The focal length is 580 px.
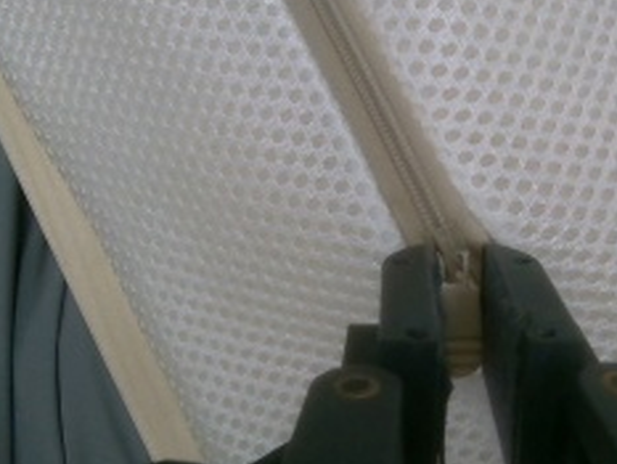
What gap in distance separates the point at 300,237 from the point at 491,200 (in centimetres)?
3.7

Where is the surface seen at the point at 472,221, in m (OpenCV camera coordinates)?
(0.031, -0.002, 0.105)

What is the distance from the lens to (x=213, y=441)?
12.0 centimetres

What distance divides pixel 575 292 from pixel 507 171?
0.087ft

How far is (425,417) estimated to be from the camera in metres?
0.072

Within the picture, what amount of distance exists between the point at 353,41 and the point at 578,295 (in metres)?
0.065

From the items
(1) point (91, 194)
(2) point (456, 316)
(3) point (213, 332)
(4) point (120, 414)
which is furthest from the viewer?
(4) point (120, 414)

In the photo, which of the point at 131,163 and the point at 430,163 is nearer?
the point at 430,163

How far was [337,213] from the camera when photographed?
106 millimetres

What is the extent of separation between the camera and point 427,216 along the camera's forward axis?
105mm

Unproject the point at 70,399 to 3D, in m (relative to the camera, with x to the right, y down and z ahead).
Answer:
(-0.086, 0.061, 0.224)

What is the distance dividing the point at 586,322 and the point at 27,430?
0.681 ft

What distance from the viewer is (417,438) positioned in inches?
2.85

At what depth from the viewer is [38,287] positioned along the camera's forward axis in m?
0.236

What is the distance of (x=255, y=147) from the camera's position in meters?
0.113

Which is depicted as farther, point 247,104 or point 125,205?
point 125,205

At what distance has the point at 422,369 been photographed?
73mm

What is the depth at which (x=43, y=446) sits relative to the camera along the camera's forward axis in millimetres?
227

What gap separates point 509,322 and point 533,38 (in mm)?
63

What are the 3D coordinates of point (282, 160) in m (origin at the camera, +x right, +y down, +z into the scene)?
(-0.004, -0.013, 0.110)

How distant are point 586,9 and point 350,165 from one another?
69 mm

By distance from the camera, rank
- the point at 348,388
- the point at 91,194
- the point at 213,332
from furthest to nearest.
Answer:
the point at 91,194, the point at 213,332, the point at 348,388

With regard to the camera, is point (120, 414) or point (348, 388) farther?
point (120, 414)
